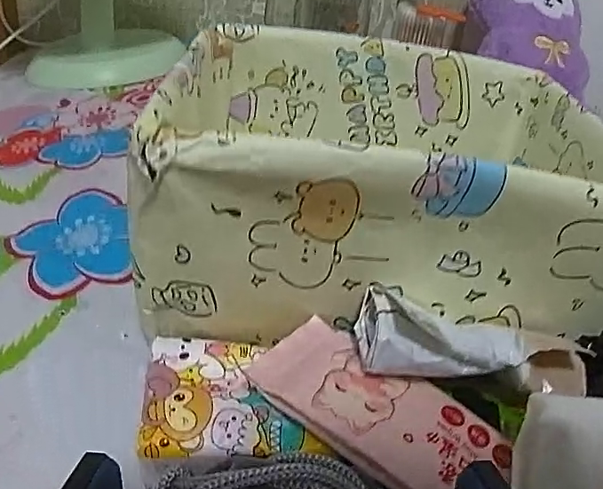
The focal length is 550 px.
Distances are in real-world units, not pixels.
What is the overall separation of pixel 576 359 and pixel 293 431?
107mm

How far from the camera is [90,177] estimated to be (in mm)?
324

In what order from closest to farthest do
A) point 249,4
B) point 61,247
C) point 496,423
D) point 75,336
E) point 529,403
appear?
1. point 529,403
2. point 496,423
3. point 75,336
4. point 61,247
5. point 249,4

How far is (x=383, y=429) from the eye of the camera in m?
0.151

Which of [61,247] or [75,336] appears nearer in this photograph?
[75,336]

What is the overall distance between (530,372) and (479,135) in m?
0.168

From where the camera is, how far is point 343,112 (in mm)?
293

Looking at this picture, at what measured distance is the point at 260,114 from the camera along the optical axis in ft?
0.970

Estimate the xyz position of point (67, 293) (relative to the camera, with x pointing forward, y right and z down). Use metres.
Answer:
(0.234, -0.107, 0.020)

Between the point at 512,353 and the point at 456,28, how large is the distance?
1.833ft

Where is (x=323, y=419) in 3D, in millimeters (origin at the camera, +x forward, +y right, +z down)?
(152, 7, 50)

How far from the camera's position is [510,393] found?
174mm

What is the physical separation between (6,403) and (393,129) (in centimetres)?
23.7

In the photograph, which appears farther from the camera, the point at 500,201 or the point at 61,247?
the point at 61,247

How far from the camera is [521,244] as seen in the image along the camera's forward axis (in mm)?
171

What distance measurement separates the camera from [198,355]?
183mm

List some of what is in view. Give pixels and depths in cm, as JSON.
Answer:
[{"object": "cartoon pack", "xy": [209, 408], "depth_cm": 16.1}, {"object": "purple plush rabbit", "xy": [537, 9], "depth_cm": 51.0}, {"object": "pale yellow cartoon-print fabric box", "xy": [395, 222], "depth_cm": 16.8}, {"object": "silver wrapper", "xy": [431, 337], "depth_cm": 16.2}, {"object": "pink tissue pack", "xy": [386, 417], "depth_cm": 15.4}]

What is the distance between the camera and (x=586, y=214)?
16.2cm
